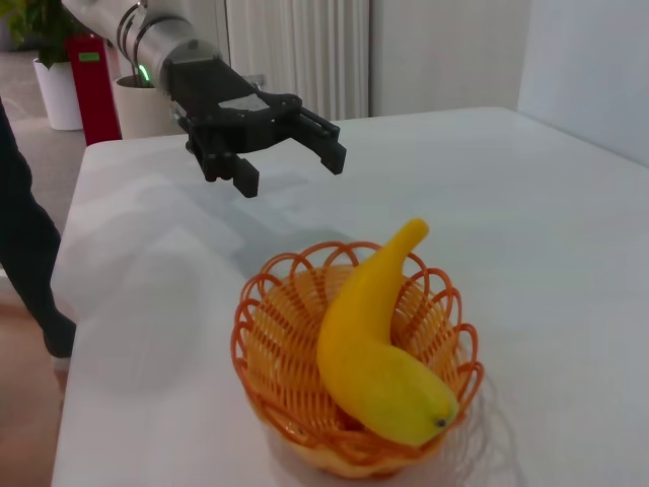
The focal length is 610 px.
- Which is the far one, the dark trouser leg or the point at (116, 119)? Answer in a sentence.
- The point at (116, 119) sits farther back.
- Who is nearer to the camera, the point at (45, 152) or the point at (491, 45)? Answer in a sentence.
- The point at (491, 45) is nearer the lens.
